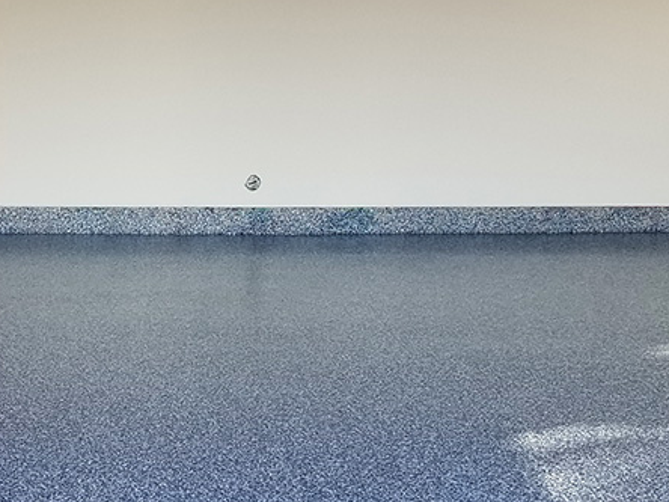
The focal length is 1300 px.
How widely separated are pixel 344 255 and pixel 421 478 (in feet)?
11.2

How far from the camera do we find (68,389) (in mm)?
4620

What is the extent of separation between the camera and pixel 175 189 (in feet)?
25.3

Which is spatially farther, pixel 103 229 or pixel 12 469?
pixel 103 229

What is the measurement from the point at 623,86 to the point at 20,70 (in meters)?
3.51

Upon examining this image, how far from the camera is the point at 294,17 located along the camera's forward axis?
759cm

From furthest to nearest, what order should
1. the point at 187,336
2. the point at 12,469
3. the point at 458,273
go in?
the point at 458,273 > the point at 187,336 > the point at 12,469

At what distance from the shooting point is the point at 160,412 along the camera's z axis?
14.5 feet

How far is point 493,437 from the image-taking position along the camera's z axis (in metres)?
4.29

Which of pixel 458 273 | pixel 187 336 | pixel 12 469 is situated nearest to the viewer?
pixel 12 469

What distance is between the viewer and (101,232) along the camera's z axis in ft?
25.2

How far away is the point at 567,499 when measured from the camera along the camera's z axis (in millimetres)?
3784

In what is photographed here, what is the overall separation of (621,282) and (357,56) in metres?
2.06

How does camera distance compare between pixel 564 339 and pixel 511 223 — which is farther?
pixel 511 223

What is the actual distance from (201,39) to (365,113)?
41.7 inches

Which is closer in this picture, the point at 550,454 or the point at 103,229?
the point at 550,454

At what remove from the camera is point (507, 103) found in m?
7.86

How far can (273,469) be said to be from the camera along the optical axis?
3918 mm

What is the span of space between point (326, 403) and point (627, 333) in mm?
1670

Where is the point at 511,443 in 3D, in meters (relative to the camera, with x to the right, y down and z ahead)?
(0.55, 0.61, 4.24)

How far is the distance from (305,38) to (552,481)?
13.9 feet

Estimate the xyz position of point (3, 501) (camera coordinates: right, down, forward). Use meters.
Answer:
(-0.92, 0.70, 3.56)

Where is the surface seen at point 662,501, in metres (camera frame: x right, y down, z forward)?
(0.90, 0.69, 3.81)
